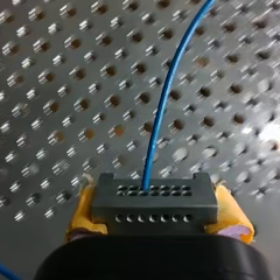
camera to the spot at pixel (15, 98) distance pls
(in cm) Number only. 23.1
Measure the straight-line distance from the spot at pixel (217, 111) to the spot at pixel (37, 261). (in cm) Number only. 15.6
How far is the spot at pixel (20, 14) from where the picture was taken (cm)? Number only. 22.8
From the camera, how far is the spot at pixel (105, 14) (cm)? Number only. 22.8
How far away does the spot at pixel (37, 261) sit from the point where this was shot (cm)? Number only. 23.5
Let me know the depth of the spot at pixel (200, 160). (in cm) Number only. 23.1
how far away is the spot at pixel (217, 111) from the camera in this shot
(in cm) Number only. 23.0
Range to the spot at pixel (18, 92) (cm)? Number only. 23.1
